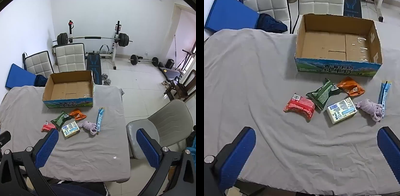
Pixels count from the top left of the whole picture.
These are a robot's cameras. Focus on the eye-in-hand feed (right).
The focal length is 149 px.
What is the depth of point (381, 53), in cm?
43.7
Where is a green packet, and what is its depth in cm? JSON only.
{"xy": [323, 93], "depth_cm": 46.6}
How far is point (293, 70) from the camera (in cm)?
51.7
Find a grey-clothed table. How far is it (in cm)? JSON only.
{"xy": [237, 94], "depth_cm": 47.0}
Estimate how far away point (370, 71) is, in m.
0.477
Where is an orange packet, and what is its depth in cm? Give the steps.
Location: (350, 86)
Edge pixels: (342, 80), (360, 95)
Apparent span = sqrt((360 - 342)^2 + (95 - 80)^2) = 23 px
Actual span: about 7.9 cm
Depth = focal length * actual span / apparent span = 149 * 7.9 / 23 = 51.2 cm
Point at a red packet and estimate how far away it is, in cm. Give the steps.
Location: (300, 106)
Edge pixels: (288, 102), (313, 111)
Apparent span = sqrt((313 - 288)^2 + (111 - 102)^2) = 27 px
Actual span: about 8.5 cm
Depth = focal length * actual span / apparent span = 149 * 8.5 / 27 = 46.9 cm
